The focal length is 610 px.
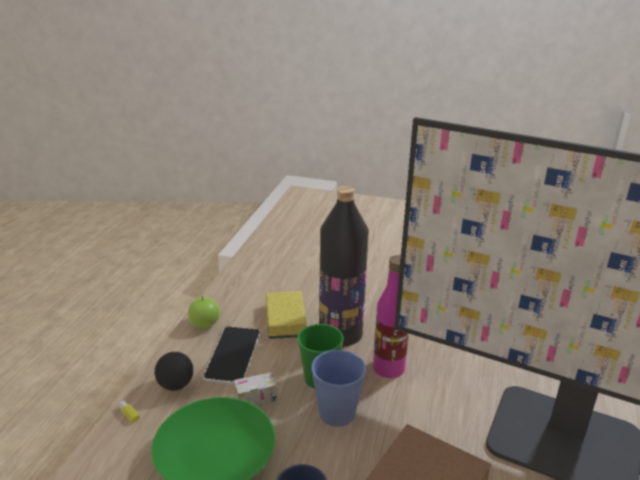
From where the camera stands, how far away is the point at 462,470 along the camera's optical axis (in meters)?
0.86

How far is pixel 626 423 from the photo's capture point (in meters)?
1.00

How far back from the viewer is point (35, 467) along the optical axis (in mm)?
1900

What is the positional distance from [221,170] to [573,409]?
2779 mm

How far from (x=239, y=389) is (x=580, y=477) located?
0.54 meters

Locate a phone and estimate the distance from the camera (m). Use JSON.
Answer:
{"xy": [232, 355], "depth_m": 1.135}

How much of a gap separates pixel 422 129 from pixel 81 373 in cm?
187.4

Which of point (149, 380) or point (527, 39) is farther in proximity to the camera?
point (527, 39)

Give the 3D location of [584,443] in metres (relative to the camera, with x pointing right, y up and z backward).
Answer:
(0.415, -0.319, -0.959)

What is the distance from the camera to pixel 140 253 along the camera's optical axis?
3.04m

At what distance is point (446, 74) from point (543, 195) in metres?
2.56

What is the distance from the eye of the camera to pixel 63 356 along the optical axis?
2358 mm

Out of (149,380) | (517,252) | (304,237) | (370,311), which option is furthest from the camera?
(304,237)

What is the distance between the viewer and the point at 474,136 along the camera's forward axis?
82.3 cm

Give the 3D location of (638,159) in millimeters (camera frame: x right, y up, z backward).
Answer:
(387, 98, -741)

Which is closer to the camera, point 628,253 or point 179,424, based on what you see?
point 628,253

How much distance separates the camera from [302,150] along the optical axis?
3.42m

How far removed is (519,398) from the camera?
104.4 centimetres

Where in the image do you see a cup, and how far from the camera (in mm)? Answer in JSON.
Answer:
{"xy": [338, 397], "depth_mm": 952}
